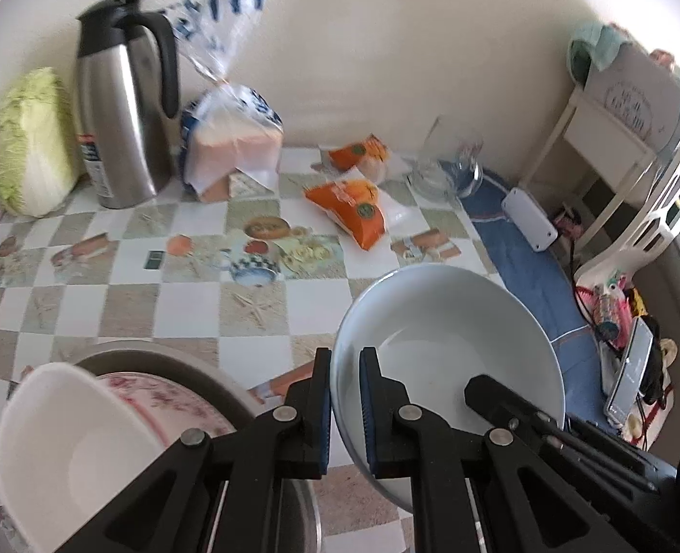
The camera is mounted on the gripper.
Q1. Work out how far the point at (x=173, y=364) is from the camera's viewpoint. (in cm)
A1. The depth is 17.3 centimetres.

Q2. Work out how far the point at (x=86, y=268) is from the camera's viewpoint. (in cm)
A2. I'd say 25.0 centimetres.

Q3. depth of the point at (x=584, y=177)
(in cm)
A3. Maybe 59.9 centimetres.

Q4. How far away does the point at (x=197, y=250) sit from the point where this was shot? (in cm)
A4. Approximately 29.8 centimetres.

